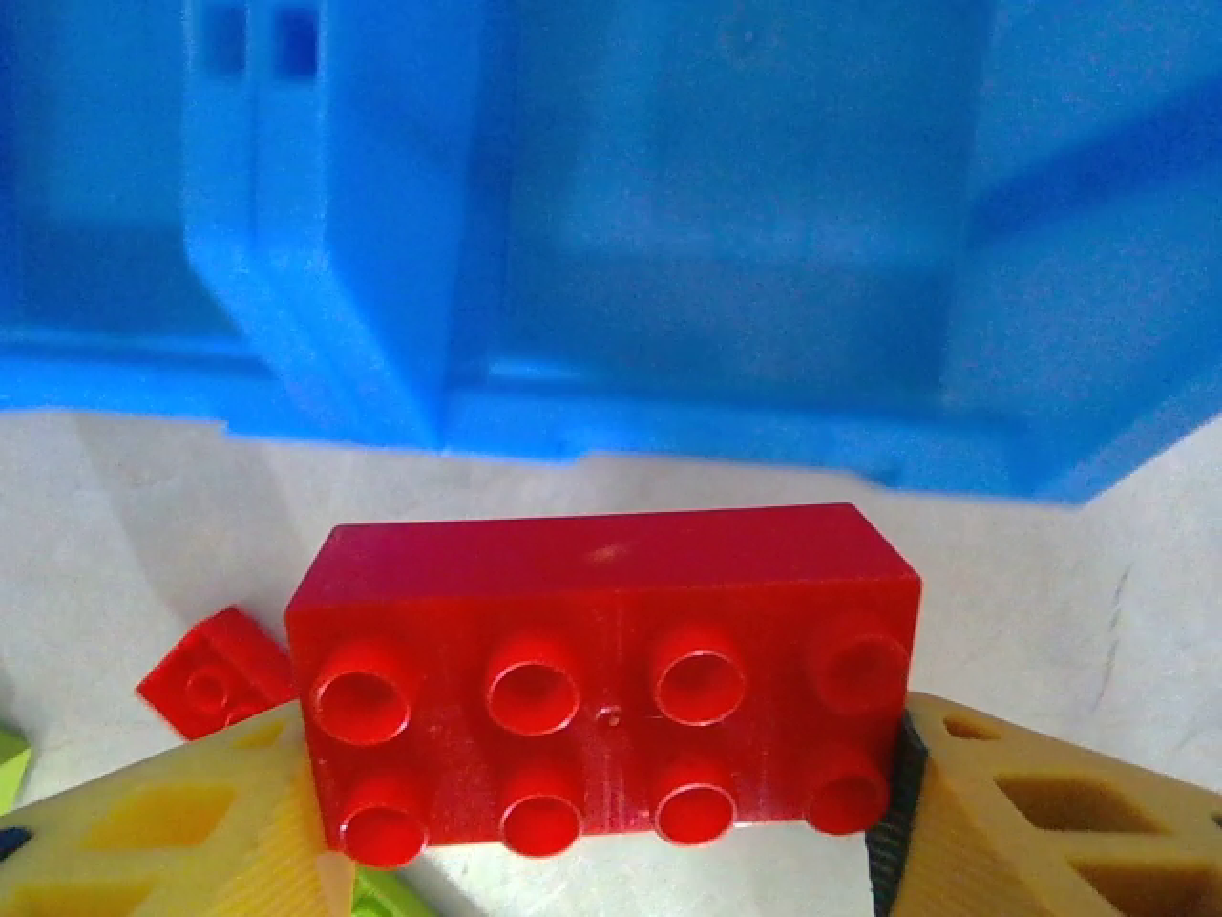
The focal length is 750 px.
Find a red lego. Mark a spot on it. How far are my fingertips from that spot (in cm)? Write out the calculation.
Where the fingertips would meet: at (614, 744), depth ~ 9.3 cm
Red lego: at (531, 686), depth ~ 7.5 cm
Forward = object depth - fingertip depth = 7.5 - 9.3 = -1.8 cm
Right of the fingertips ~ -0.9 cm
Down from the fingertips ~ -1.2 cm
Straight-line distance = sqrt(forward**2 + right**2 + down**2) = sqrt((-1.8)**2 + (-0.9)**2 + (-1.2)**2) = 2.3 cm
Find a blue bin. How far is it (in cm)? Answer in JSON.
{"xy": [898, 243], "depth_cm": 20.4}
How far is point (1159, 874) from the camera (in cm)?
5.7
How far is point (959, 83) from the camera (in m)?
0.199
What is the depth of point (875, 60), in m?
0.200
